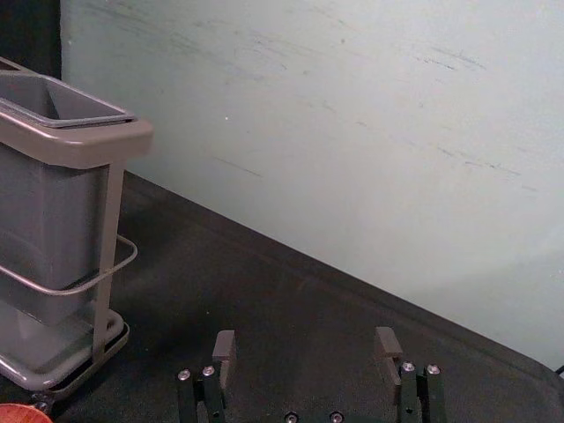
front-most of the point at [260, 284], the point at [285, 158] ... the point at [260, 284]
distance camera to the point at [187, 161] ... 77.9 cm
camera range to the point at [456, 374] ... 32.5 cm
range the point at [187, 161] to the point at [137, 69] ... 22.1 cm
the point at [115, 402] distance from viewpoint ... 21.2 cm
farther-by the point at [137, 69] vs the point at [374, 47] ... 15.0 cm
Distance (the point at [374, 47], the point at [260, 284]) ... 46.4 cm
